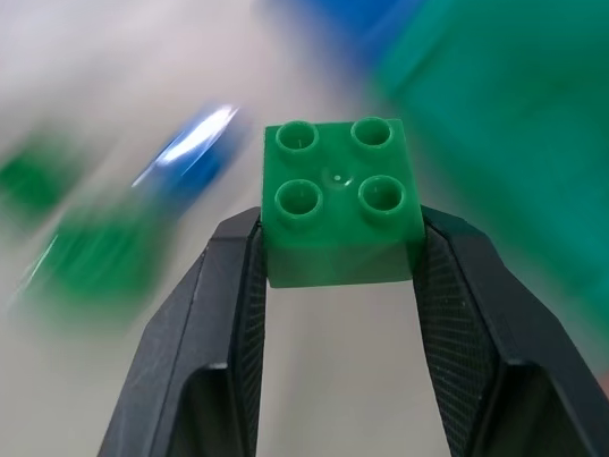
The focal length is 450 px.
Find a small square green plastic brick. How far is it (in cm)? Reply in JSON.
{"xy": [341, 203], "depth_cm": 8.9}
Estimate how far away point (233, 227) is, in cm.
8.5
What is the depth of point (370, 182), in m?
0.09
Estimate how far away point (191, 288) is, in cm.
6.7
